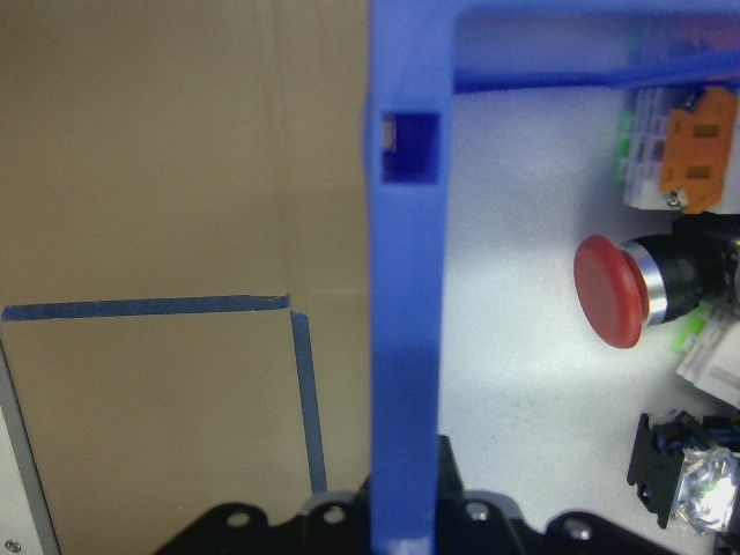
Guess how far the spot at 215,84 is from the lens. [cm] ~28.5 cm
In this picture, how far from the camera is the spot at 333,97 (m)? ~0.282 m
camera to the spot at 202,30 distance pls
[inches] ~11.0 in
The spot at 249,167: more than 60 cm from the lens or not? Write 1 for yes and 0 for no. 0
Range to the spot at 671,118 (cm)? ~20.6 cm
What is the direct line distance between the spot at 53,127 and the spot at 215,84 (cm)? ~9.6 cm
